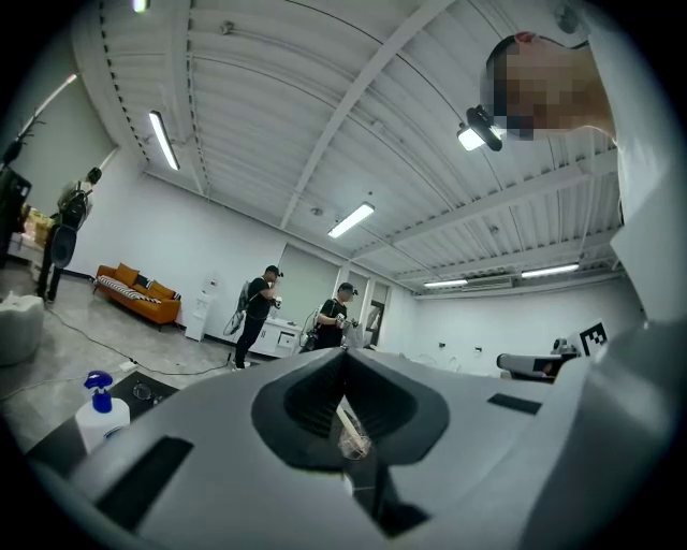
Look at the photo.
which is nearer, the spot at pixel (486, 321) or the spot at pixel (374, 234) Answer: spot at pixel (374, 234)
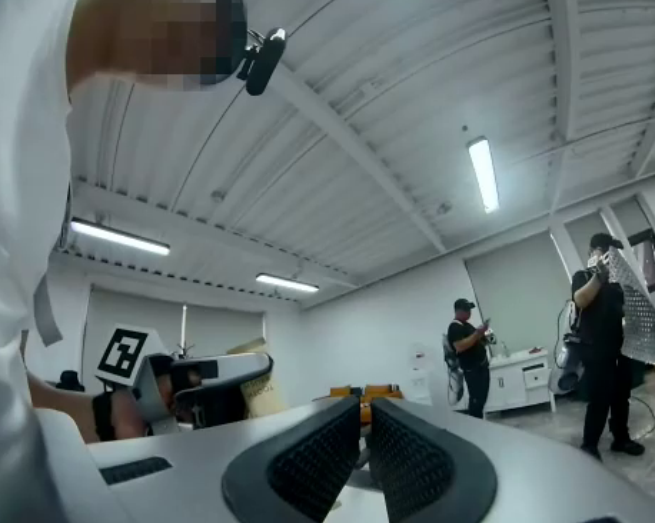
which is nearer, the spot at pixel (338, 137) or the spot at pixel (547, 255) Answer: spot at pixel (338, 137)
